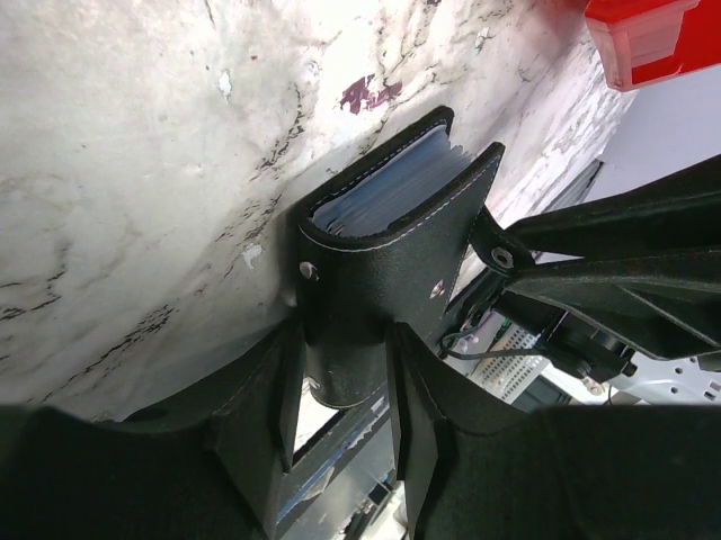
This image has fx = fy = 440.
Q1. Before grasping the red plastic bin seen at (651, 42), should you move the gripper right?
A) No
B) Yes
A1. B

Q2. How far is it from the fingertips to the black card holder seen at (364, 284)?
A) 3.3cm
B) 4.8cm
A2. A

Q3. How far does the arm still need to advance before the fingertips are even with the red plastic bin?
A) 43.2cm
B) 20.9cm
C) 10.1cm
A3. C

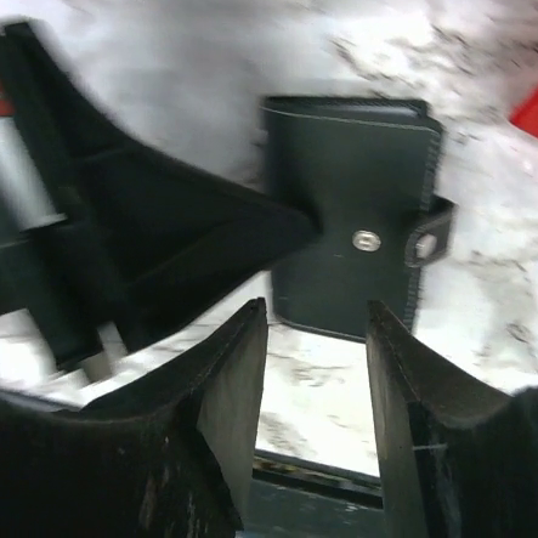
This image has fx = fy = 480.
Q4. Before grasping the card holder seen at (350, 160), should you move the gripper right?
A) Yes
B) No
A4. A

Q5. How far does the arm still need to advance before the fingertips are even with the card holder seen at (350, 160)?
A) 6.8cm
B) 4.2cm
C) 2.6cm
A5. A

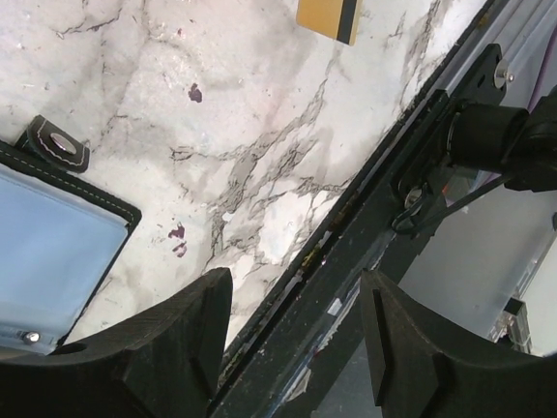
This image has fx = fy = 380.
Q6. Before grasping the card holder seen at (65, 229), should you move the gripper right?
A) No
B) Yes
A6. A

Q7. How far does the arm still need to advance before the fingertips are even with the card holder?
A) 3.1cm
B) 12.5cm
C) 6.2cm
D) 25.0cm
A7. A

